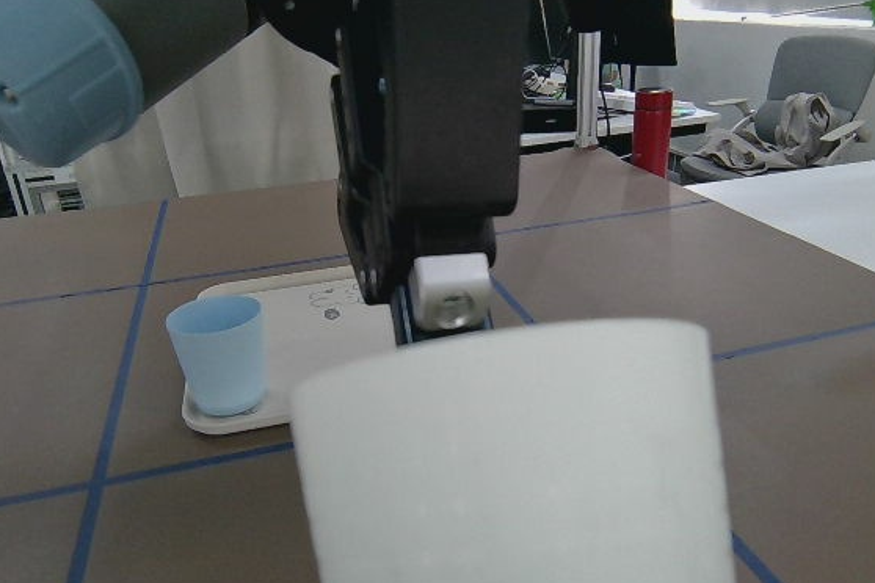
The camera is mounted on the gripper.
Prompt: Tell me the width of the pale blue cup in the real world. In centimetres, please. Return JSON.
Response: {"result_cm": 6.6}

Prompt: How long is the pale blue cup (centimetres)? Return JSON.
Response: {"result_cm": 10.2}

